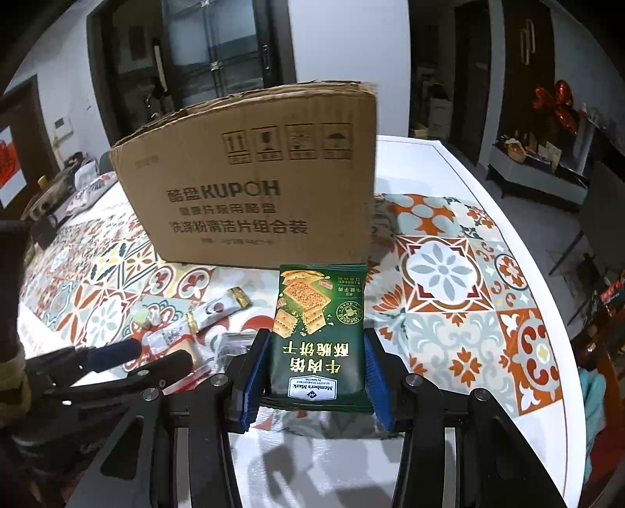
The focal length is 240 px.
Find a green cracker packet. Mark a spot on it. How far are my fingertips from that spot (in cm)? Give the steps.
Where the fingertips would meet: pixel (318, 335), depth ≈ 12.9 cm
Green cracker packet: pixel (315, 350), depth ≈ 10.3 cm
Ahead = object depth - fingertip depth = 10.3 - 12.9 = -2.6 cm
Right of the fingertips ≈ -0.1 cm
Down from the fingertips ≈ -0.1 cm
Straight-line distance = √(ahead² + right² + down²) = √((-2.6)² + (-0.1)² + (-0.1)²) = 2.6 cm
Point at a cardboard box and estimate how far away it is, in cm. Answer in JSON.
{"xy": [263, 179], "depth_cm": 15.1}
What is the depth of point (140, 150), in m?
0.14
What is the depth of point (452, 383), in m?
0.14
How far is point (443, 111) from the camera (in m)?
2.39
